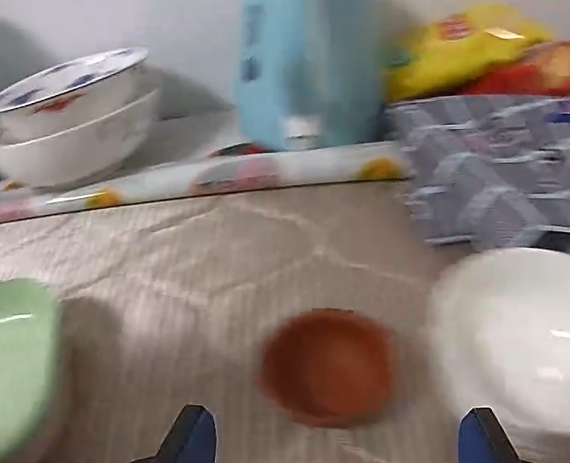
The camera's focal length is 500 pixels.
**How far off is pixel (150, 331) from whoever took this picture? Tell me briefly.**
About 12.6 inches from the camera.

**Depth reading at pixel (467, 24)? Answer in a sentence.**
Pixel (467, 24) sits about 18.6 inches away.

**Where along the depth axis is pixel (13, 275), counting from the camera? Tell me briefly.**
15.3 inches from the camera.

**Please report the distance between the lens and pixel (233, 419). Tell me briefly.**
Approximately 10.3 inches.

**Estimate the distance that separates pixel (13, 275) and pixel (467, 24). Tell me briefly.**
Roughly 19.9 inches.

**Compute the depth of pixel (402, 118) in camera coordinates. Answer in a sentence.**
The camera is 15.5 inches from pixel (402, 118).

